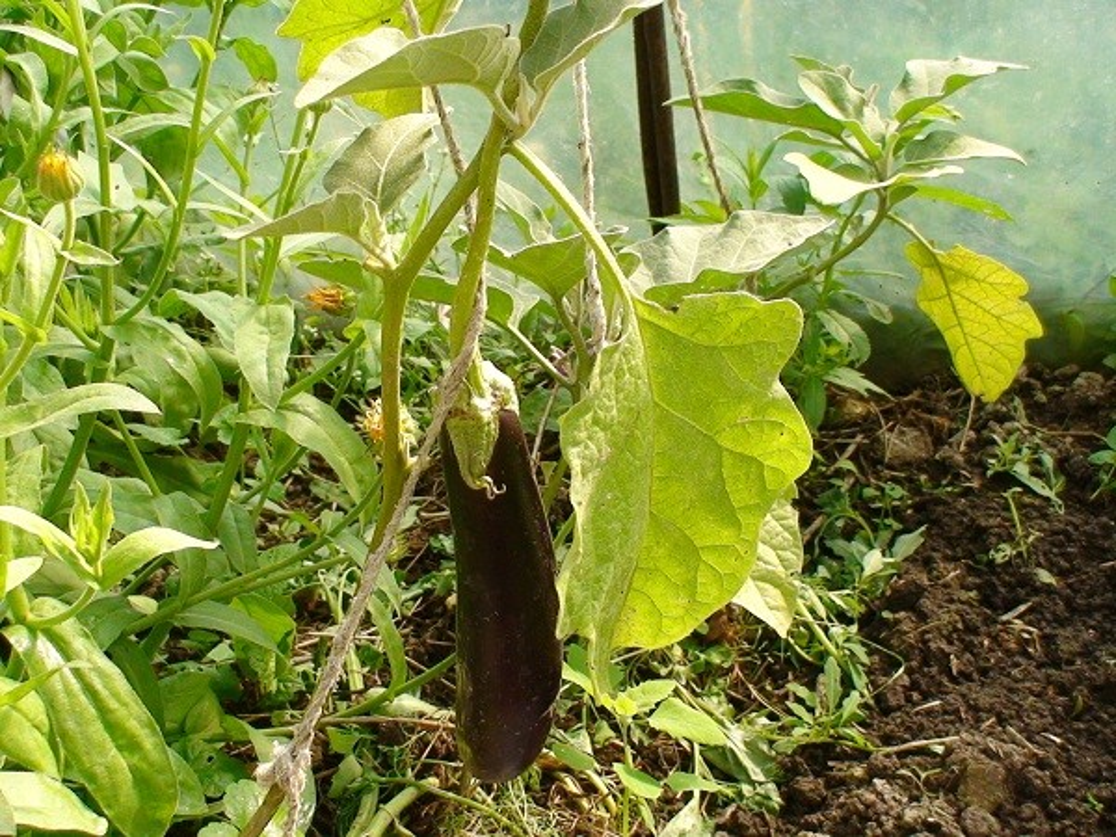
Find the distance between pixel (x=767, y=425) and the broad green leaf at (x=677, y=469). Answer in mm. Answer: 47 mm
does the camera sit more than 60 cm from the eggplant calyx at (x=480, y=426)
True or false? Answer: true
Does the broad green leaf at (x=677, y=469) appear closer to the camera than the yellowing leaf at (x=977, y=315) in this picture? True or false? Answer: true
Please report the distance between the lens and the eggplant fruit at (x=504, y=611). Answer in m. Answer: 1.082 m
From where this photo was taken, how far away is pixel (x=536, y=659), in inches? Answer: 43.4 in
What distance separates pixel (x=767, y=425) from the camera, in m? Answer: 0.949 m
